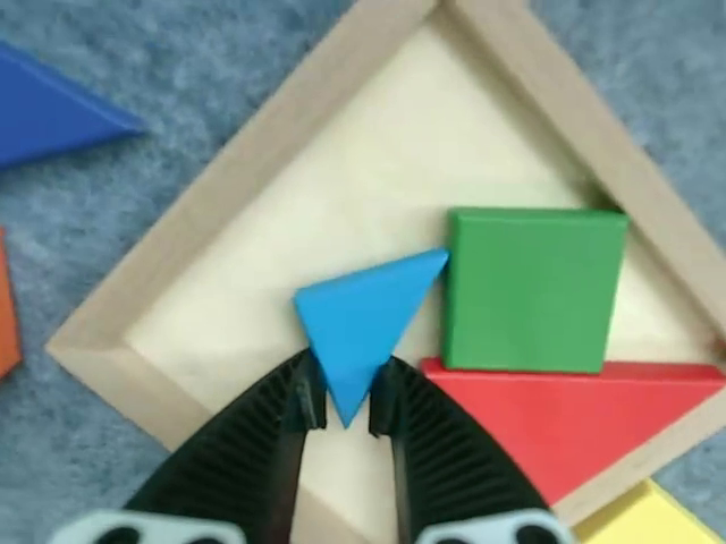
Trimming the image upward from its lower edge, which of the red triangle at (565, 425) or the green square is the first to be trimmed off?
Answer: the red triangle
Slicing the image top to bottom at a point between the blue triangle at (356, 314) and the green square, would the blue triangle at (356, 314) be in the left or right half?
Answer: left
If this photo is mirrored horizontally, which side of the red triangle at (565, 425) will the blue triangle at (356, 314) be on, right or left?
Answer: right
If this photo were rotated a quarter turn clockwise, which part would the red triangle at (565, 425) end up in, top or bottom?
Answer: bottom
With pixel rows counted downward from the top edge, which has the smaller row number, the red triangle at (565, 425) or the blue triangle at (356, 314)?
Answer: the blue triangle
